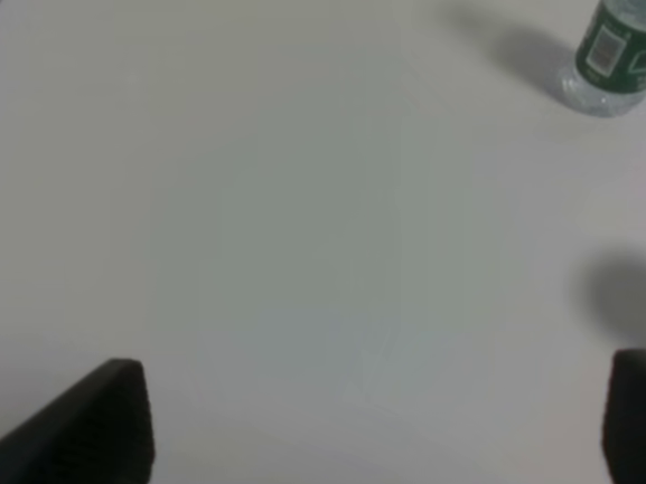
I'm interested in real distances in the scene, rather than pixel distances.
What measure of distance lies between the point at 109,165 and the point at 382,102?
18.6 cm

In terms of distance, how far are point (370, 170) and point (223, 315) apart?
0.137m

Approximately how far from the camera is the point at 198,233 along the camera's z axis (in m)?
0.387

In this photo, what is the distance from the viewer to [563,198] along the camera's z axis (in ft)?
1.386

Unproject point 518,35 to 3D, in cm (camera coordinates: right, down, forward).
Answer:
(15.2, -16.0, 52.9)

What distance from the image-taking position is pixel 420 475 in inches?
12.18

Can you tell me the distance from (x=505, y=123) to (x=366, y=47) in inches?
4.72

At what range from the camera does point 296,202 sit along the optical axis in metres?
0.406

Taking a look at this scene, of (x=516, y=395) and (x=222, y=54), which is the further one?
(x=222, y=54)

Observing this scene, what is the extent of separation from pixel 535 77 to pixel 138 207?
0.978 ft

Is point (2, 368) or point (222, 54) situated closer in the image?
point (2, 368)

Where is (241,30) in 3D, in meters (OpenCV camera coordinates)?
(-0.061, -0.158, 0.510)

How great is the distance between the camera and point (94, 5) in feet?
1.698

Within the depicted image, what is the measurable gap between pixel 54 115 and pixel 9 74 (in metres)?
0.054

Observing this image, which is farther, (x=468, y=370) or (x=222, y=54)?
(x=222, y=54)

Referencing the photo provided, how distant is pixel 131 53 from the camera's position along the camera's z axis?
48.5 cm

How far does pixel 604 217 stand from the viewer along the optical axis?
415mm

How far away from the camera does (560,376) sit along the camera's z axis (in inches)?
13.58

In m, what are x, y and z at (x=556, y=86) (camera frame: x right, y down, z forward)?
(0.169, -0.112, 0.493)

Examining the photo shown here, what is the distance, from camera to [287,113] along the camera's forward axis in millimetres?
455

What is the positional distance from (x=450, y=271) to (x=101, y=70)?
275 millimetres
